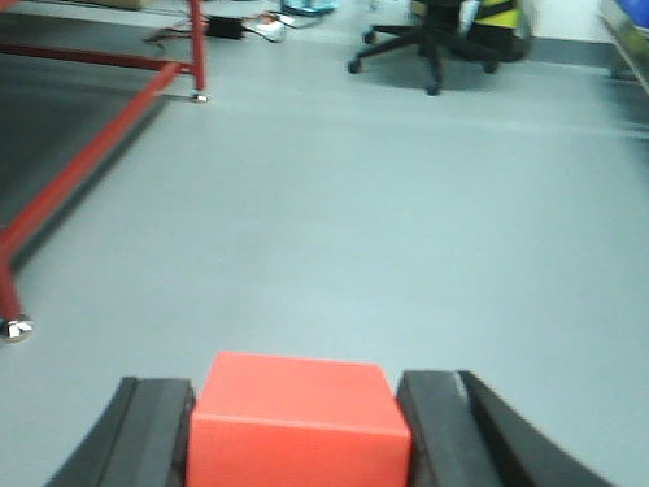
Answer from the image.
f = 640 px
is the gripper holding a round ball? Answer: no, the thing between the gripper's jaws is boxy with flat faces, not a round ball.
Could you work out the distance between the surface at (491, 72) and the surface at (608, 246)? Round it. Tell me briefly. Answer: It's about 4 ft.
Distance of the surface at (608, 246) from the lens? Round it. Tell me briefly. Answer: 6 ft from the camera.
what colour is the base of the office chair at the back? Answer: black
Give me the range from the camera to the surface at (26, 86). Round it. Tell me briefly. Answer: Around 9 ft.
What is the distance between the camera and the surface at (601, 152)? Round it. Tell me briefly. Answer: That's 8 ft.
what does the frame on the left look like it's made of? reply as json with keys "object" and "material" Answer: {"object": "frame on the left", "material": "painted metal"}
